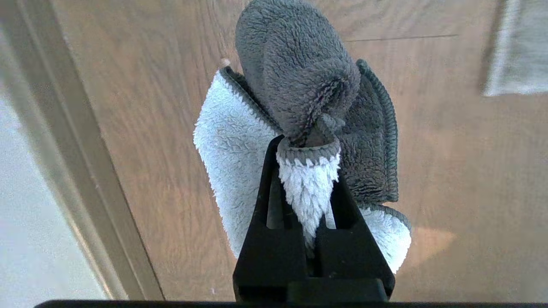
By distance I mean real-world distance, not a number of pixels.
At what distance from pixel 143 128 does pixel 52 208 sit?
117 mm

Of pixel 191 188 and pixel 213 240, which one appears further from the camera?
pixel 213 240

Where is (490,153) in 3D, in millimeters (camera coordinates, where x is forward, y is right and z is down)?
(285, 223, -7)

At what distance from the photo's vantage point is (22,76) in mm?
241

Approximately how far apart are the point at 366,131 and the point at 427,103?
0.585ft

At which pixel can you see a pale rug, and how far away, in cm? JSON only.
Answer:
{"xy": [513, 47], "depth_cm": 23.0}

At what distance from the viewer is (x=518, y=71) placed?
9.46 inches

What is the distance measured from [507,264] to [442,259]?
0.256 feet

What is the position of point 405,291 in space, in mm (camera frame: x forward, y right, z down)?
(398, 189, 187)

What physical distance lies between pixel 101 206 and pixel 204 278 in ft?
0.612

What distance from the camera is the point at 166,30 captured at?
255mm

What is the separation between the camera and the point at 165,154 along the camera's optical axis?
32.3 centimetres

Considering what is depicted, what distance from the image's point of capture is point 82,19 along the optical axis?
25.7 centimetres

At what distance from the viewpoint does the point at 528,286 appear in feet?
1.205

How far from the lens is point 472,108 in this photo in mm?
265

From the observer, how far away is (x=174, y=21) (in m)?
0.251

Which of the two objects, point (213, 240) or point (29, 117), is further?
point (213, 240)

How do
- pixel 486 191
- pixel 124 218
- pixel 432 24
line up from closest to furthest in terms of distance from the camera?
pixel 432 24 < pixel 486 191 < pixel 124 218
